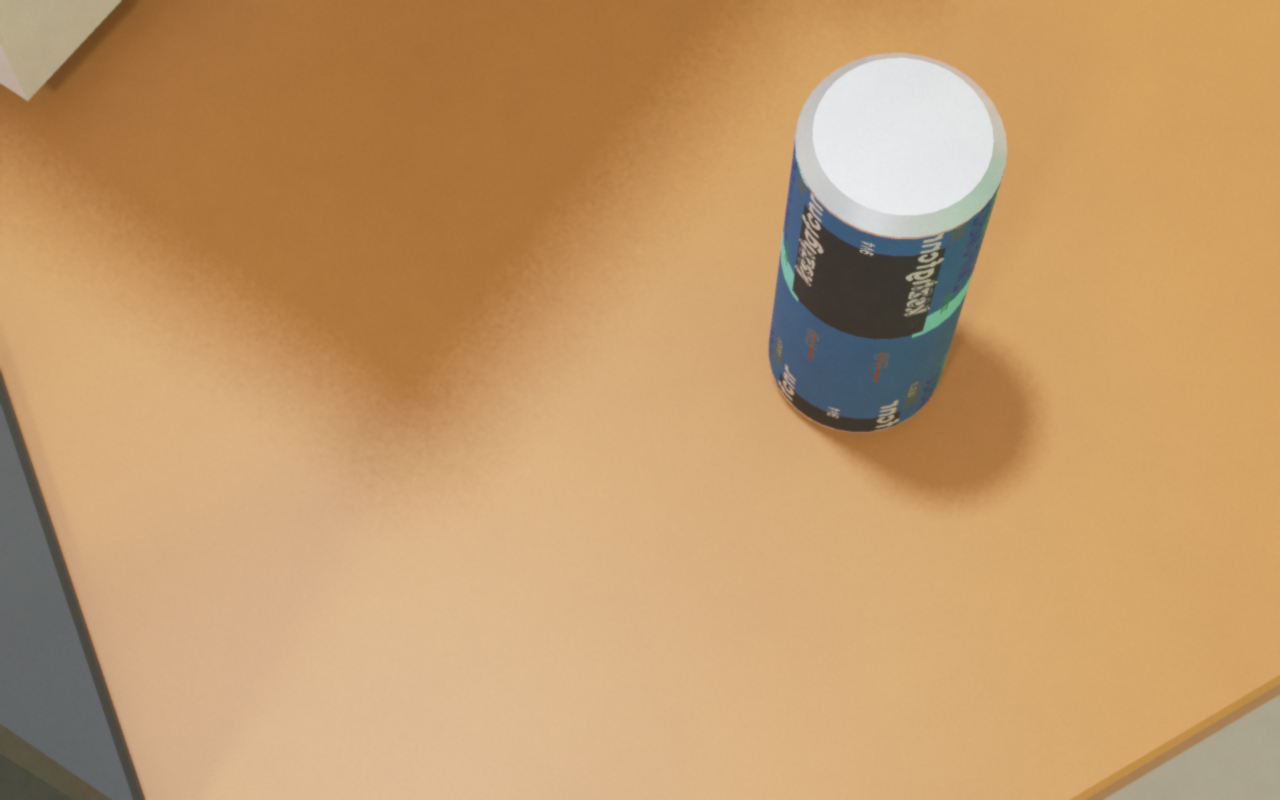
* **lens-to-can located at x=881, y=237 distance:** 551 millimetres
* **distance the point at x=138, y=56 to the can located at x=881, y=237:** 288 millimetres
* **depth at the point at x=79, y=442:** 668 millimetres
* **depth of the point at x=801, y=514:** 659 millimetres
* **closest between the point at x=85, y=34 and the point at x=791, y=204:** the point at x=791, y=204
* **the point at x=827, y=359 observed depth:** 625 millimetres
* **estimated depth of the point at x=170, y=751:** 631 millimetres
* **direct distance the point at x=85, y=34–the point at x=827, y=359:** 261 millimetres
